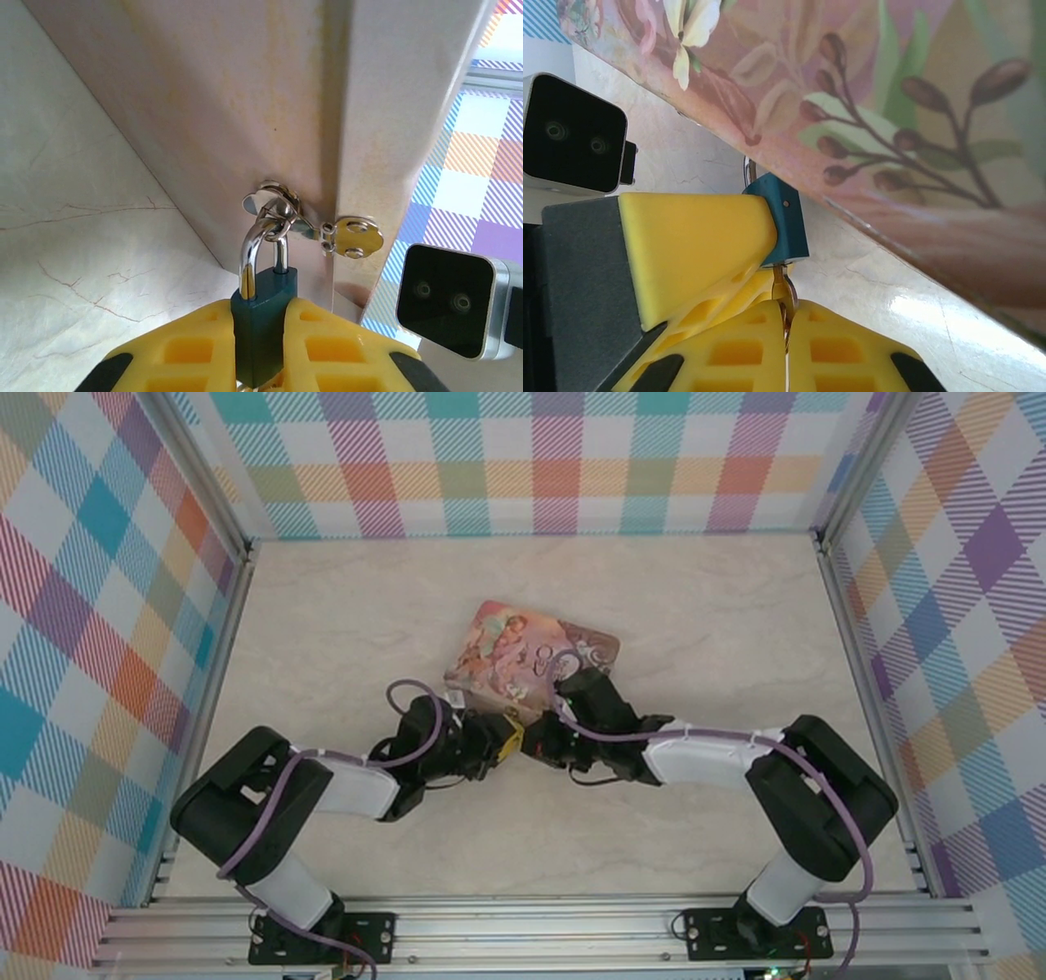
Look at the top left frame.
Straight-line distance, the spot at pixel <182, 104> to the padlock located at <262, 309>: 5.4 centimeters.
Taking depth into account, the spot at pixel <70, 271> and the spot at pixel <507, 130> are 82.4 centimeters apart.
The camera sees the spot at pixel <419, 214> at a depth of 68.1 centimeters.
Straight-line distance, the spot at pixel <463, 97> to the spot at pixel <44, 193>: 83.3 centimeters.
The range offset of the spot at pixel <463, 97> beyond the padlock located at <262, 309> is 62.2 centimeters.
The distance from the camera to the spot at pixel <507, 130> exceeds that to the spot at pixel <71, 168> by 57.3 centimeters.
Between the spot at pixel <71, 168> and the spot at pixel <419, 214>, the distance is 71.6 centimeters.
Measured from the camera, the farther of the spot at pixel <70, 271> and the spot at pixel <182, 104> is the spot at pixel <70, 271>.
